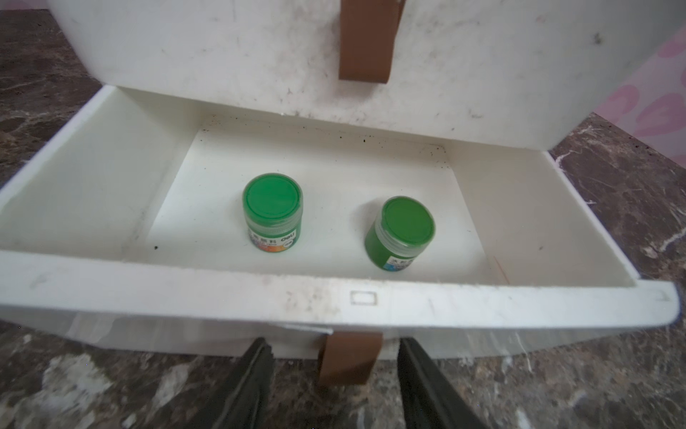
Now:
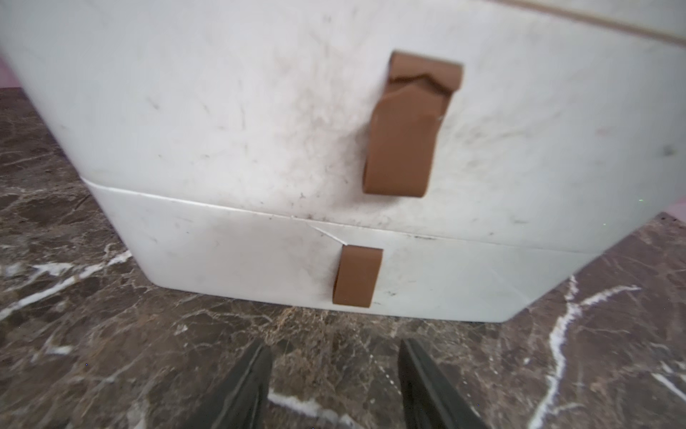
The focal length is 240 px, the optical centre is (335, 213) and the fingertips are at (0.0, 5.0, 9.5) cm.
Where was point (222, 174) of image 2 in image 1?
[219, 70]
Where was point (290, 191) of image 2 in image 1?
[278, 86]
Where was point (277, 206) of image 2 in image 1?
[269, 103]
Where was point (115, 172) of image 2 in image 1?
[123, 71]
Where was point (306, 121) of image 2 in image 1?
[288, 11]
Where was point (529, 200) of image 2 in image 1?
[483, 93]
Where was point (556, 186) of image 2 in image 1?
[505, 78]
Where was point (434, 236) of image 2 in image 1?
[404, 132]
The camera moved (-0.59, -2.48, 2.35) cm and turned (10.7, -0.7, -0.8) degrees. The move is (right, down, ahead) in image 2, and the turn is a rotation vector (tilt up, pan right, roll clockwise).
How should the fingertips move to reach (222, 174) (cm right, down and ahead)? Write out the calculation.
Match in image 1: (219, 70)
Lens distortion: small, but non-square pixels can throw off triangulation
Depth by eye ≈ 9.0 cm
Right of the camera = (x - centre x) × depth / focal length = (222 - 335) × 9.0 / 240 = -4.2 cm
Down from the camera = (y - centre y) × depth / focal length = (174 - 213) × 9.0 / 240 = -1.5 cm
From the fingertips = (right, down, depth) - fingertips = (-4.2, -1.5, 9.0) - (0.0, 5.0, 9.5) = (-4.2, -6.5, -0.5) cm
Between the fingers? no
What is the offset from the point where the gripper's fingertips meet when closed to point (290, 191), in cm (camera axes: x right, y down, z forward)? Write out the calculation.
Match in image 1: (278, 86)
Lens distortion: small, but non-square pixels can throw off triangulation
Depth by eye ≈ 9.3 cm
Right of the camera = (x - centre x) × depth / focal length = (290 - 335) × 9.3 / 240 = -1.7 cm
Down from the camera = (y - centre y) × depth / focal length = (191 - 213) × 9.3 / 240 = -0.9 cm
From the fingertips = (right, down, depth) - fingertips = (-1.7, -0.9, 9.3) - (0.0, 5.0, 9.5) = (-1.7, -5.9, -0.2) cm
Between the fingers? no
